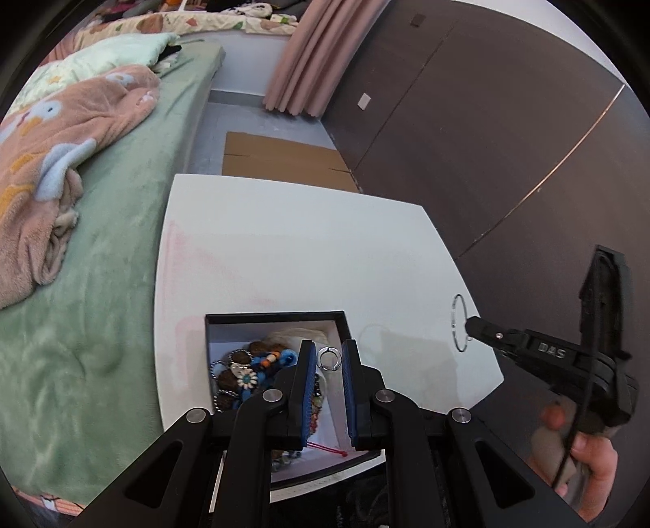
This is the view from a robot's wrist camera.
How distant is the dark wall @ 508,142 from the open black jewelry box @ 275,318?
approx 81.4 cm
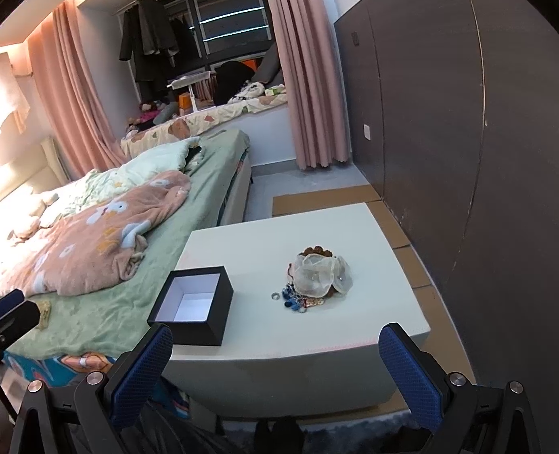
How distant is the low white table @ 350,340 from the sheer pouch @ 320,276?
approx 10.4 cm
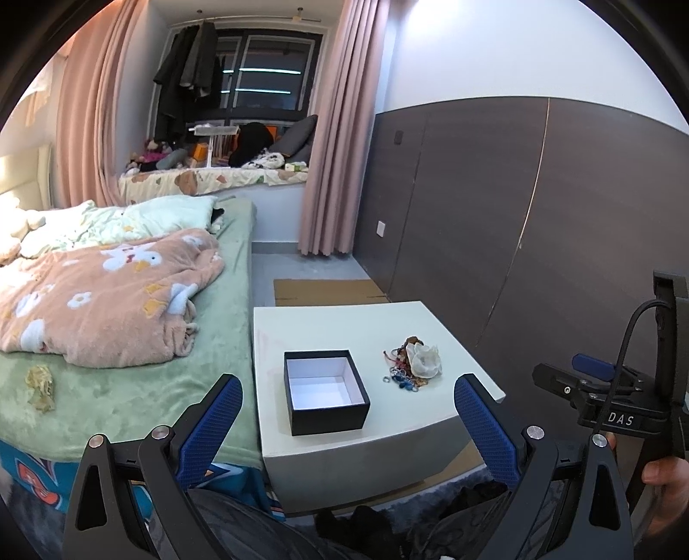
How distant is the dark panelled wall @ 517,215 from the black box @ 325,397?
approx 80.4 cm
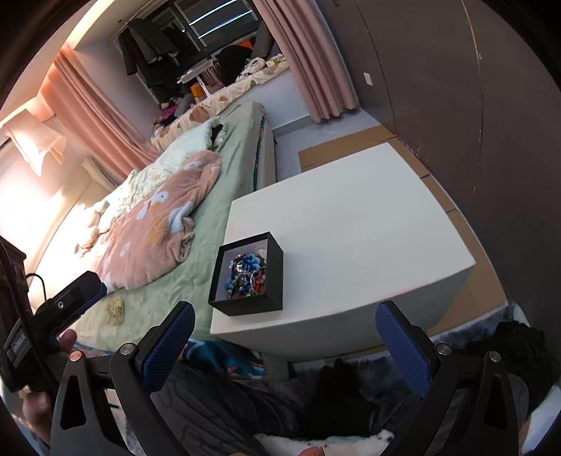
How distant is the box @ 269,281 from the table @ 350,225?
approx 16.7 cm
